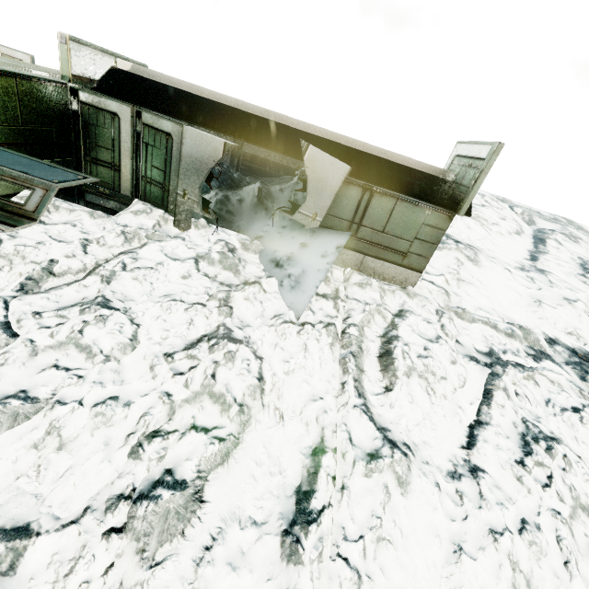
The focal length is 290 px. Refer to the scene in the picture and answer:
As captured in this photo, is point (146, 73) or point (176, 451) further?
point (146, 73)

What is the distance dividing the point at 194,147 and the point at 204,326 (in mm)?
4426

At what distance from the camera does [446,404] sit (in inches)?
239

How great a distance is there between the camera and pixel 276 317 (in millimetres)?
6480

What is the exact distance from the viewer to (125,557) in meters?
3.19

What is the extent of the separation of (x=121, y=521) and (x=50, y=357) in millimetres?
2717

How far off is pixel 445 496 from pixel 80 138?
11.9 metres

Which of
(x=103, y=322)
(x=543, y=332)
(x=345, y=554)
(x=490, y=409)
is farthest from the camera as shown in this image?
(x=543, y=332)

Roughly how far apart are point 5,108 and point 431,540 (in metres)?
11.4

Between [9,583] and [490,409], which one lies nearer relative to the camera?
[9,583]

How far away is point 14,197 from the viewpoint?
23.7 feet

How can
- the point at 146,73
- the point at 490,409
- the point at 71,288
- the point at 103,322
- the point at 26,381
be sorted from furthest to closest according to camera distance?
1. the point at 146,73
2. the point at 490,409
3. the point at 71,288
4. the point at 103,322
5. the point at 26,381

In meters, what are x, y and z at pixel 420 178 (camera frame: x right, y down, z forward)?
(3.59, -3.33, 8.42)

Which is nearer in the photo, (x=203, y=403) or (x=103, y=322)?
(x=203, y=403)

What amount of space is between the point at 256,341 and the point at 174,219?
462cm

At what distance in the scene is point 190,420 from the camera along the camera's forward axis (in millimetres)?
4441

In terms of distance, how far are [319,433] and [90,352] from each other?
394 cm

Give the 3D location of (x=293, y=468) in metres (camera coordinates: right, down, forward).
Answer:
(-0.02, 2.60, 4.39)

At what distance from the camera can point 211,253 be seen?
7504 millimetres

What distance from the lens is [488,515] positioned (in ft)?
14.7

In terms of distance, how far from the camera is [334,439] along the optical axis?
192 inches

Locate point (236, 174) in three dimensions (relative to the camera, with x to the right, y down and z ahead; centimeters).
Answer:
(-219, -450, 1102)

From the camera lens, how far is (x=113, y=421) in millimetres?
4102
